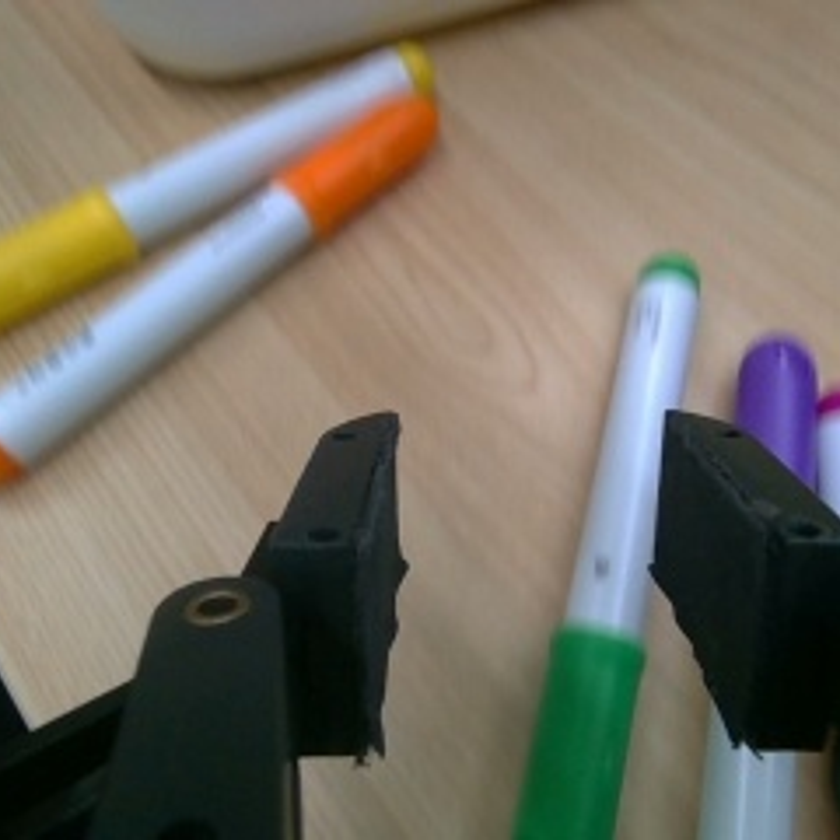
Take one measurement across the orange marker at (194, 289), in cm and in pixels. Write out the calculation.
Actual span ≈ 1.5 cm
Edge pixels: (171, 259), (216, 317)
Span in the image = √((216 − 171)² + (317 − 259)²) = 73 px
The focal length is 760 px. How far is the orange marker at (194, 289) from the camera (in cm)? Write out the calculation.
Depth = focal length × actual span ÷ span in the image = 760 × 1.5 ÷ 73 = 15.6 cm
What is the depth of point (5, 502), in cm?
15.4
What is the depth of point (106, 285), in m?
0.177
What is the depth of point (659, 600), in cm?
15.1
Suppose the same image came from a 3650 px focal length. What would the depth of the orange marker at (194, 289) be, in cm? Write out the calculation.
Depth = focal length × actual span ÷ span in the image = 3650 × 1.5 ÷ 73 = 75.0 cm
